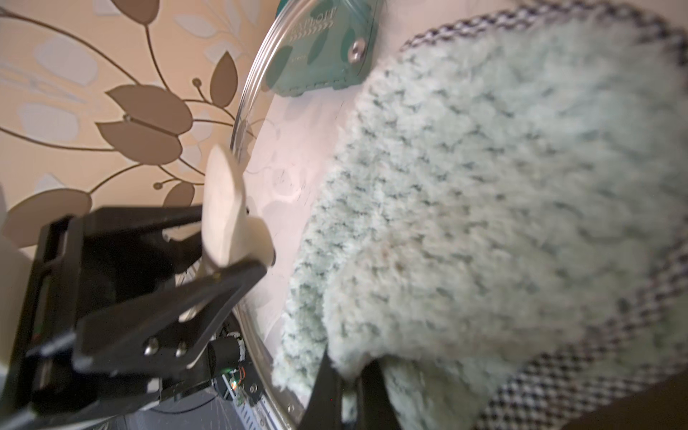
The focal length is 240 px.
[request] If I'm looking through this camera, how far away is the spot at pixel column 192, row 113?
[reply] 52.3 cm.
[request] which is nearer, the spot at pixel column 542, row 70 or the spot at pixel column 63, row 181
[reply] The spot at pixel column 542, row 70.
[request] Which one's nearer, the spot at pixel column 81, row 74 or the spot at pixel column 335, row 352?
[reply] The spot at pixel column 335, row 352.
[request] What depth does the camera see the spot at pixel column 261, row 180 at?
[reply] 53.2 cm.
